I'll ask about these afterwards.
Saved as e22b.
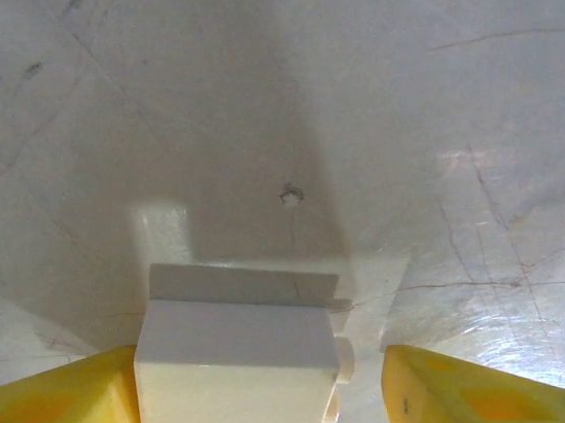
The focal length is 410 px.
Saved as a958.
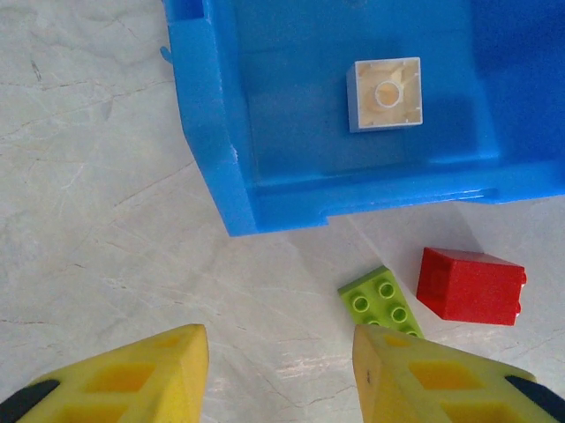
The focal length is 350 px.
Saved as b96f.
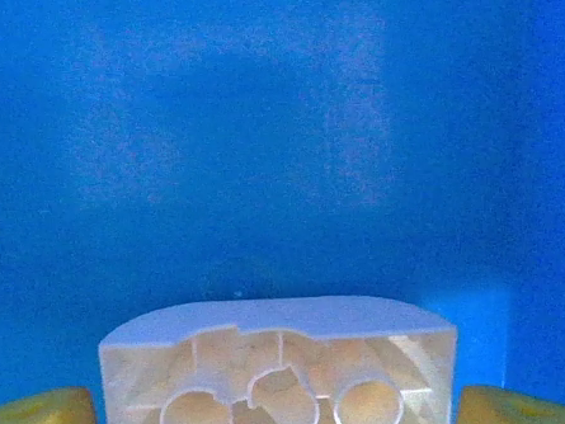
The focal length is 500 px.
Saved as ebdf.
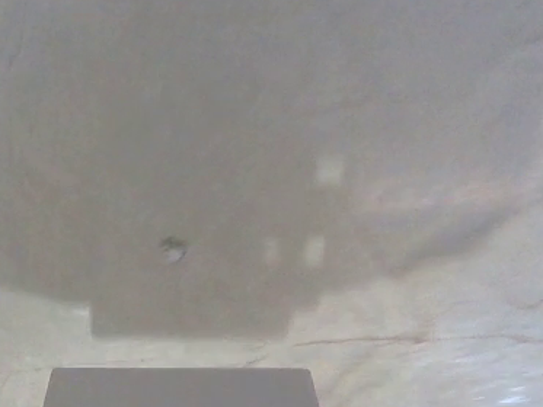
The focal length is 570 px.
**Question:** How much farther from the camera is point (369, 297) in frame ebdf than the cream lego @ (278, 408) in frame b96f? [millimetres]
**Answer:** 22 millimetres.

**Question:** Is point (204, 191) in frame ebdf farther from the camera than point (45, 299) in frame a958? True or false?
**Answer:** False.

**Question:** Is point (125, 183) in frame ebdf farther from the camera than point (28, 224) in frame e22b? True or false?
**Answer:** True.

